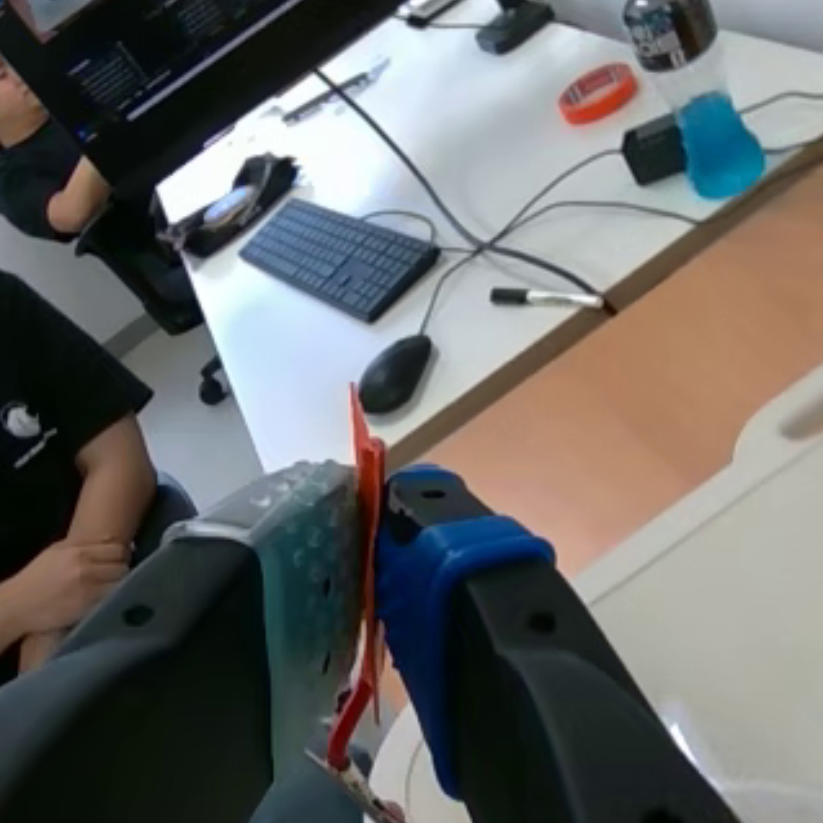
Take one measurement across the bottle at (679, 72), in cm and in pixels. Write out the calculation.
True span ≈ 5.7 cm
Edges: (654, 82), (720, 58)
Span in pixels = sqrt((720 - 654)^2 + (82 - 58)^2) = 70 px
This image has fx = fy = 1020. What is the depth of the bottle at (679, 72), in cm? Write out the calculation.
Depth = focal length * true span / span in pixels = 1020 * 5.7 / 70 = 83.1 cm
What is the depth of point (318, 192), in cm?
140.8
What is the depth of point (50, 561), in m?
1.08
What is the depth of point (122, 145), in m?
1.21
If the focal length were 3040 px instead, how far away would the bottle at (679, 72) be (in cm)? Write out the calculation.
Depth = focal length * true span / span in pixels = 3040 * 5.7 / 70 = 247.5 cm
